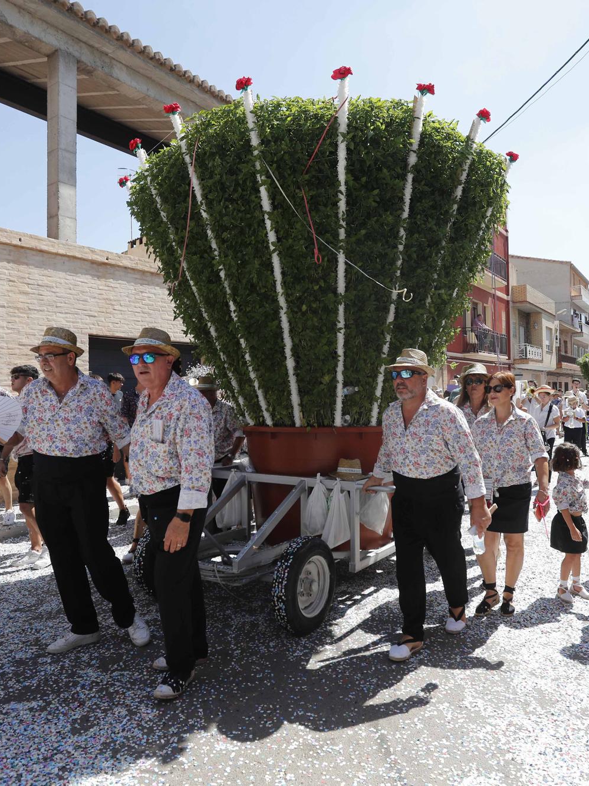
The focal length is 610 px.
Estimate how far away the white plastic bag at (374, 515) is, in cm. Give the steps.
Edge pixels: (378, 490), (378, 535)
Real size ≈ 34.9 cm
Size in pixels = 535 − 490 = 45 px
Distance = focal length × real size ÷ size in pixels = 610 × 34.9 ÷ 45 = 473.1 cm
